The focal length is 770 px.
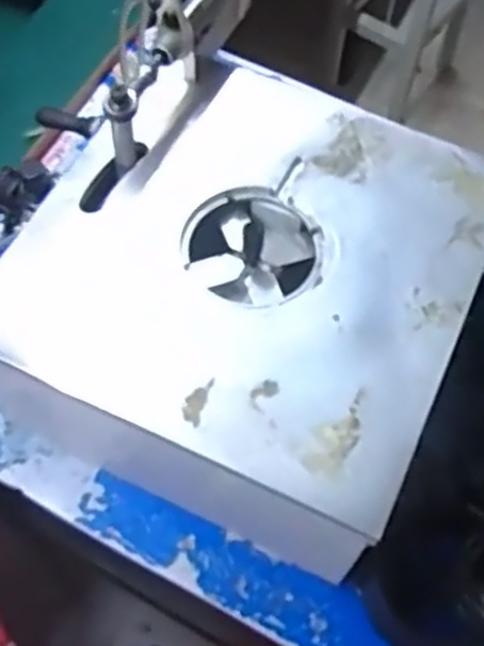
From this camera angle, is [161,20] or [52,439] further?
[52,439]

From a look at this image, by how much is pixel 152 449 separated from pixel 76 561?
0.629 metres

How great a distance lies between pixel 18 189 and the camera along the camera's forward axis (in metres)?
0.590

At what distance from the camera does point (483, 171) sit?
566 mm

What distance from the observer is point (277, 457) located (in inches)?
18.09

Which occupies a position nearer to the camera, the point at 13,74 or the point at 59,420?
the point at 59,420

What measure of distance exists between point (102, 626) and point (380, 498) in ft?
2.826

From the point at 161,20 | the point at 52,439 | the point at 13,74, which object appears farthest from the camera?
the point at 13,74

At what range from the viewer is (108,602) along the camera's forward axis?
3.862ft

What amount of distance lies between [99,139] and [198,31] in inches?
4.31

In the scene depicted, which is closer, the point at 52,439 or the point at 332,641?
the point at 332,641

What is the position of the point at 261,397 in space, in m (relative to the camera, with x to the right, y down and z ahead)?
(0.012, 0.046, 0.476)

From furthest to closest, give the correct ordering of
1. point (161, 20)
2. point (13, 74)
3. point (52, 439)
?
point (13, 74), point (52, 439), point (161, 20)

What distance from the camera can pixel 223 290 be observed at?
1.780 ft

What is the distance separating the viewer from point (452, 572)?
0.544 meters

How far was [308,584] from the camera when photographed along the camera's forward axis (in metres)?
0.576

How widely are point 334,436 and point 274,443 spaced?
3.6cm

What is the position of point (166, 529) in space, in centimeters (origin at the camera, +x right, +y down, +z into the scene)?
(-5.9, 15.9, 59.6)

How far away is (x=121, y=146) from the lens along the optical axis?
0.559m

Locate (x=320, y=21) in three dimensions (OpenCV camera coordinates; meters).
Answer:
(0.160, -0.620, 1.562)

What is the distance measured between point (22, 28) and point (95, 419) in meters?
0.492

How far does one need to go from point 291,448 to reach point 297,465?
0.037 ft

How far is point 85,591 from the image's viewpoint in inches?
46.20
